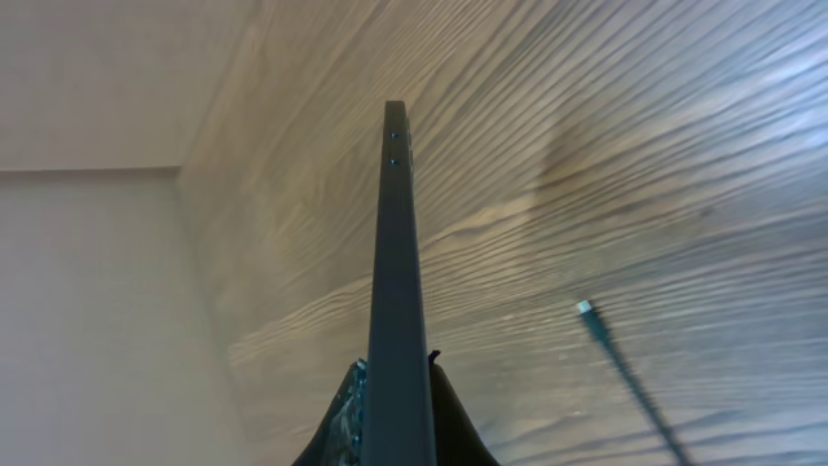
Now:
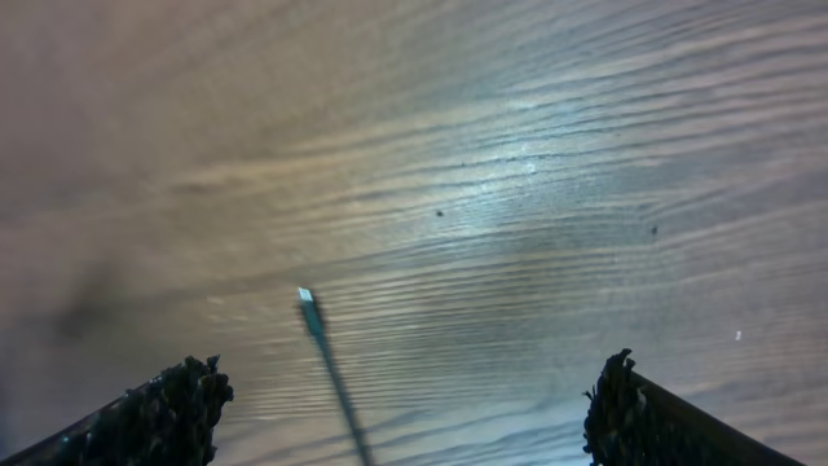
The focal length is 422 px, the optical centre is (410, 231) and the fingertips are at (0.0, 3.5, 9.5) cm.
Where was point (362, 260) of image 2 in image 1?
[631, 269]
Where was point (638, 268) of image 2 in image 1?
out of view
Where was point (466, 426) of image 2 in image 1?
[798, 431]
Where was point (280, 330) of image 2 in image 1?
[567, 338]
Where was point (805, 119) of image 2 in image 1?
out of view
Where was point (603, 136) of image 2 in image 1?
out of view
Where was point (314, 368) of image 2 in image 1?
[607, 370]
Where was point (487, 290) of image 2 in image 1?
[784, 283]
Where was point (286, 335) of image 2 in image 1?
[573, 342]
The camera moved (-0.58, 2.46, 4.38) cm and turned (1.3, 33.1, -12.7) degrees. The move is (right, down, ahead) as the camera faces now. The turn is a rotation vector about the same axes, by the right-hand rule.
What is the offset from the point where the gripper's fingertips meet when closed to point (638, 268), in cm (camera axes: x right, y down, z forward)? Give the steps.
In image 1: out of view, so can't triangulate
Estimated depth ≈ 20.6 cm
Right of the camera ≈ 11.3 cm
Down from the camera ≈ 1.8 cm
Offset = (right, down, depth) − fingertips = (11.3, 1.8, 20.6) − (0.0, 3.5, 9.5) = (11.3, -1.7, 11.1) cm
Would closing now pinch that exact spot? no
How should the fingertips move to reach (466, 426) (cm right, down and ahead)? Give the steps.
In image 1: (798, 431)
Lens distortion: small, but there's too little parallax to triangulate reliably
Estimated depth ≈ 22.8 cm
Right of the camera = (x − centre x) × depth ÷ focal length = (466 − 410) × 22.8 ÷ 422 = 3.0 cm
Down from the camera = (y − centre y) × depth ÷ focal length = (426 − 231) × 22.8 ÷ 422 = 10.5 cm
Offset = (right, down, depth) − fingertips = (3.0, 10.5, 22.8) − (0.0, 3.5, 9.5) = (3.0, 7.0, 13.3) cm
Would closing now pinch that exact spot? no
